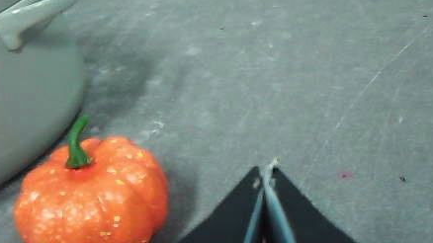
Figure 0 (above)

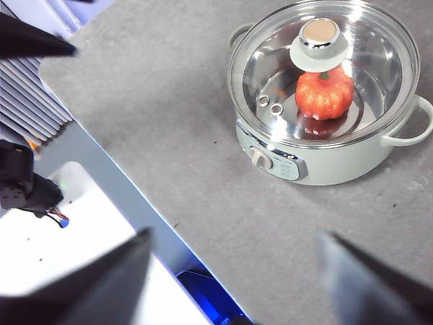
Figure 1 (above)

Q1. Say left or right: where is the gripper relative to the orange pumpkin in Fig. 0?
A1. right

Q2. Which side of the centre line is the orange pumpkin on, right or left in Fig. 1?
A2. right

